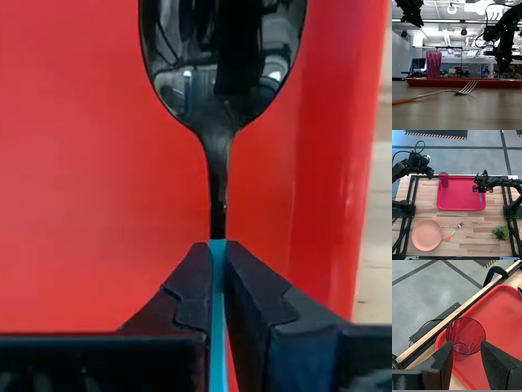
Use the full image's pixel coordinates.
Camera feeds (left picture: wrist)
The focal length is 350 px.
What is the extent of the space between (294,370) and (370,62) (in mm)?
111

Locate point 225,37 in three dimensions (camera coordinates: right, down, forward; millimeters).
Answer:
(8, -41, 91)

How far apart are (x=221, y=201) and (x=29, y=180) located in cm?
10.7

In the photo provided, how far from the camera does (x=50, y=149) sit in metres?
0.162

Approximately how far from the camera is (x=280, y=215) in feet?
0.511

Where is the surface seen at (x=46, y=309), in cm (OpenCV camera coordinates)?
(-7.6, 5.8, 17.6)

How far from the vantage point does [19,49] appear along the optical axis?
6.13 inches

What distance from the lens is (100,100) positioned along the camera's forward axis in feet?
0.512

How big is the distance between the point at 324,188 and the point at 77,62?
0.117 metres

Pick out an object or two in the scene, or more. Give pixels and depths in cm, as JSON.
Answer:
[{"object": "spoon", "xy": [221, 66], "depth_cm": 9.3}]

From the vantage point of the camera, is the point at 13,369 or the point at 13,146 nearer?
the point at 13,369

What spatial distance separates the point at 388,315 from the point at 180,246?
0.321ft

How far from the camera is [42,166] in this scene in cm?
16.4

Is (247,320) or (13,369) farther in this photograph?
(247,320)

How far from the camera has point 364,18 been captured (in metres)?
0.122

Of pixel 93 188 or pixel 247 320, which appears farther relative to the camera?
pixel 93 188

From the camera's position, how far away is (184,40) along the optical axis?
9.0 cm

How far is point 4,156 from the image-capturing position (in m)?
0.165
